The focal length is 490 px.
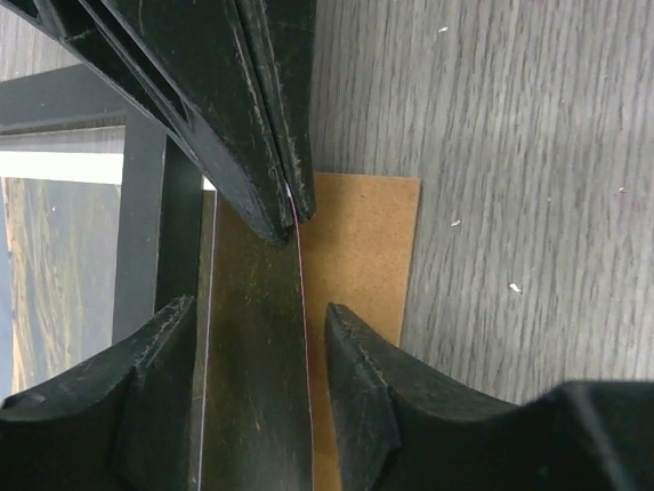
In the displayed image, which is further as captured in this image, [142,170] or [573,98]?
[142,170]

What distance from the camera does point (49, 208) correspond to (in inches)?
8.49

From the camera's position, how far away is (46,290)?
21.5 centimetres

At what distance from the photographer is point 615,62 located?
131 mm

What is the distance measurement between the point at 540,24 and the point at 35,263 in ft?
0.724

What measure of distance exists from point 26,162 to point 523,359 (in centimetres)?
22.7

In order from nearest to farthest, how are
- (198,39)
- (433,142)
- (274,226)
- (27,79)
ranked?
1. (198,39)
2. (274,226)
3. (433,142)
4. (27,79)

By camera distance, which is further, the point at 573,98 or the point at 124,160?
the point at 124,160

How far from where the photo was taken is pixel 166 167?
0.156m

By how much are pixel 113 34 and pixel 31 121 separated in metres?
0.117

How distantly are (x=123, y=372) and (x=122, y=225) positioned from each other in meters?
0.095

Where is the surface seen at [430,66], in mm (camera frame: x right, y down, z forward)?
(30, -52, 149)

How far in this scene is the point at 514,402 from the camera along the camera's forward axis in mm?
137

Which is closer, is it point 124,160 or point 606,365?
point 606,365

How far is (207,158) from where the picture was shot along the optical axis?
12.7 cm

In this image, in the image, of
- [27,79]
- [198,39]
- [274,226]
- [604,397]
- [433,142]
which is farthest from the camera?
[27,79]

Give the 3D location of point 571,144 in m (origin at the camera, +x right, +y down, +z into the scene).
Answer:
(0.062, -0.026, 0.134)

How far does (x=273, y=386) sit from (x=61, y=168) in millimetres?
142

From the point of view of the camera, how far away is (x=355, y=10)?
16.0cm

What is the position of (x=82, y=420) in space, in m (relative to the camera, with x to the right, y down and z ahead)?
(-0.031, 0.022, 0.058)

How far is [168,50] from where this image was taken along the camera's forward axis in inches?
3.45

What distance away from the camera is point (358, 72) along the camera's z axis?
15.8 cm
